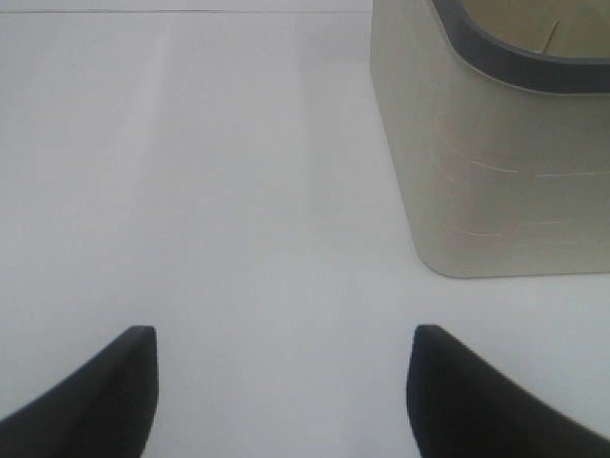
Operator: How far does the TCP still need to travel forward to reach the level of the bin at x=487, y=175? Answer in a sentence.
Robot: The forward distance from the fingertips along the tool axis to the bin at x=487, y=175 is 7.9 inches.
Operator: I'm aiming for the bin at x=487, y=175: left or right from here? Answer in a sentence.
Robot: To line up with the bin at x=487, y=175, the gripper must shift right.
